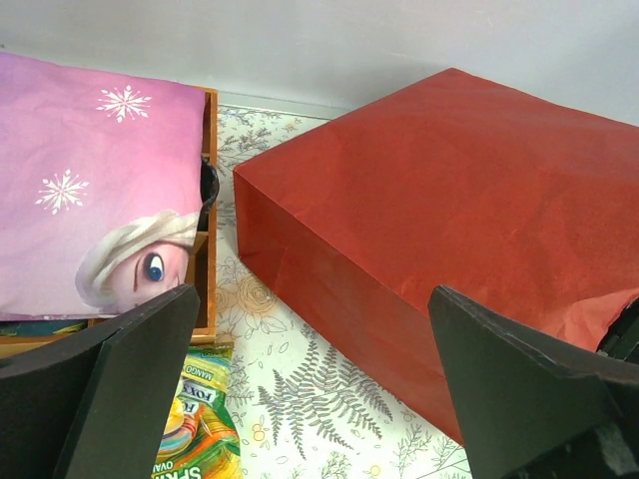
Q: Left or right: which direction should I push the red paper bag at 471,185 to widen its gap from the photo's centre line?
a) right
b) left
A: a)
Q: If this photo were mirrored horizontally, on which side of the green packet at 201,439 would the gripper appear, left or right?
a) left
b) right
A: a)
